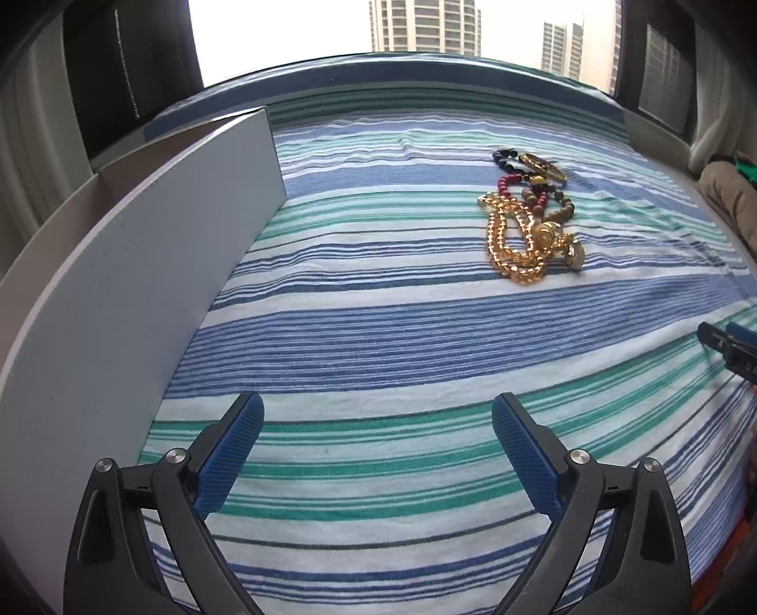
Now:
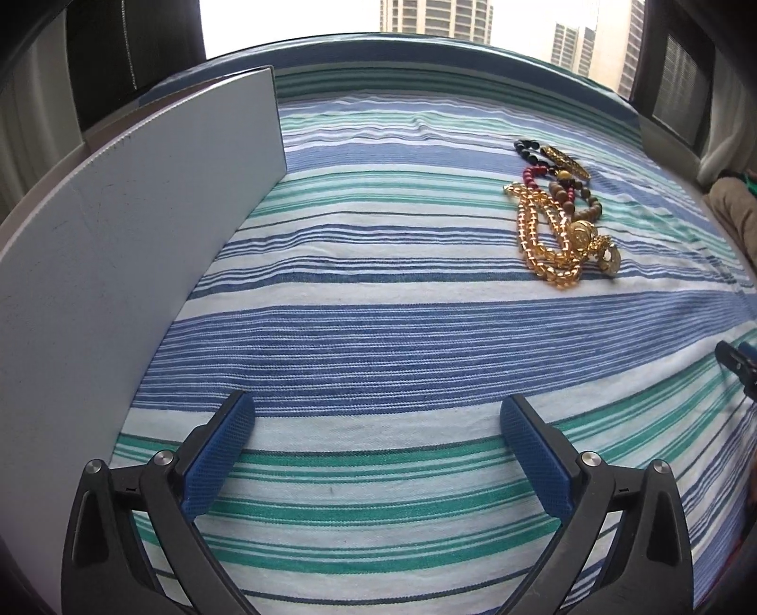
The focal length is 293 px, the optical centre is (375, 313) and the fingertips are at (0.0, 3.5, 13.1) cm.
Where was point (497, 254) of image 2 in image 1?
[466, 259]
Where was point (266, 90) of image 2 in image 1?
[262, 130]
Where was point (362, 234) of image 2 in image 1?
[351, 251]
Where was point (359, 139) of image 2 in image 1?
[350, 164]
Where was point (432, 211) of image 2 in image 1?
[411, 226]
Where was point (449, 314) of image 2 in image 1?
[421, 311]
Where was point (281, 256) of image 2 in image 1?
[284, 272]
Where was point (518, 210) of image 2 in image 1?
[488, 218]
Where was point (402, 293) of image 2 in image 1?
[382, 297]
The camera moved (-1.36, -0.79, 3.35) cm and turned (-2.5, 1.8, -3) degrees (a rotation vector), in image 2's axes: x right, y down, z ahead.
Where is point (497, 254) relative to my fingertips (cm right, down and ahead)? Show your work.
In image 1: (466, 259)
Lens distortion: too large to triangulate
Estimated depth ≈ 16.3 cm
Right of the camera ≈ 7.3 cm
Down from the camera ≈ -3.5 cm
From the fingertips = (right, down, depth) − fingertips = (7.3, -3.5, 16.3) − (0.0, 3.5, 13.1) = (7.3, -7.0, 3.2) cm
Would closing now pinch that exact spot? no
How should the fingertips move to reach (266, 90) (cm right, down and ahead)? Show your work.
In image 1: (262, 130)
Lens distortion: too large to triangulate
Estimated depth ≈ 15.6 cm
Right of the camera ≈ -8.0 cm
Down from the camera ≈ -16.3 cm
From the fingertips = (right, down, depth) − fingertips = (-8.0, -16.3, 15.6) − (0.0, 3.5, 13.1) = (-8.0, -19.8, 2.5) cm
Would closing now pinch that exact spot? no
